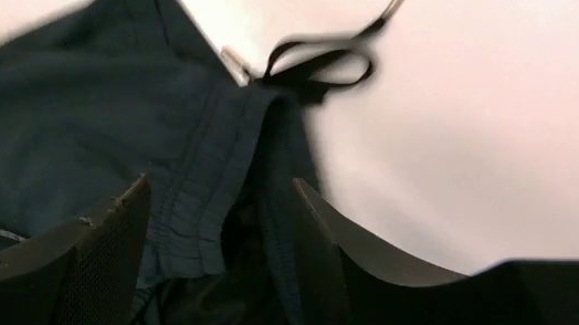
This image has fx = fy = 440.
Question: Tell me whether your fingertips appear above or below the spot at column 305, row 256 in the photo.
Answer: above

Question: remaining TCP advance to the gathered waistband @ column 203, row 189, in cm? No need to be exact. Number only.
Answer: 4

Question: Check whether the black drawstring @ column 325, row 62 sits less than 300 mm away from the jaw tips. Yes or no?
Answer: yes

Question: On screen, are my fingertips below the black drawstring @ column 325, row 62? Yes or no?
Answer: yes

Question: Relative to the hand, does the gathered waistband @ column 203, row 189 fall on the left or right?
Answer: left

